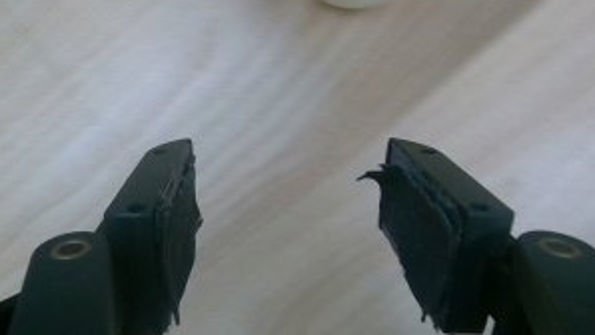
Is the surface at (466, 282) farther from the camera than the surface at (496, 98)?
no
Is the surface at (450, 194) farther from the camera than the surface at (312, 84)?
no
Is the surface at (326, 292) farther from the camera than the surface at (70, 300)?
yes
Camera distance of the surface at (284, 4)?
0.189 meters
If you measured straight from the surface at (326, 292) to the surface at (466, 282) with a ruler, what would you get?
0.100 meters
